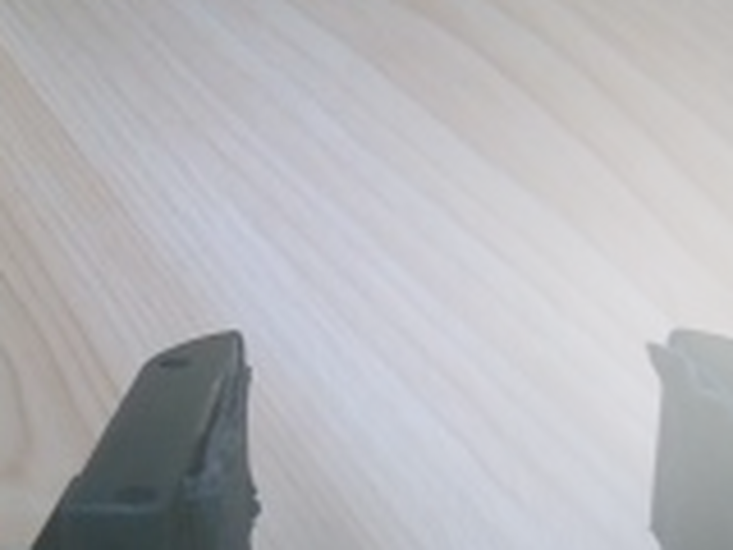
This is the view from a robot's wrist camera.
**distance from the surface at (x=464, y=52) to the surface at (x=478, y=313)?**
6.3 cm

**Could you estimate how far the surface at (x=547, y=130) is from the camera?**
19.5 cm

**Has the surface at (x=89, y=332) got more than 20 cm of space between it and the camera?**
no

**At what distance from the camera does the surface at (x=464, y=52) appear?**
20.5 cm

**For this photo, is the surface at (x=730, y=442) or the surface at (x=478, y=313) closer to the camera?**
the surface at (x=730, y=442)

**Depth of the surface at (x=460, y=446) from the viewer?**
15.5 cm

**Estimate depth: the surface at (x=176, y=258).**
16.9 cm

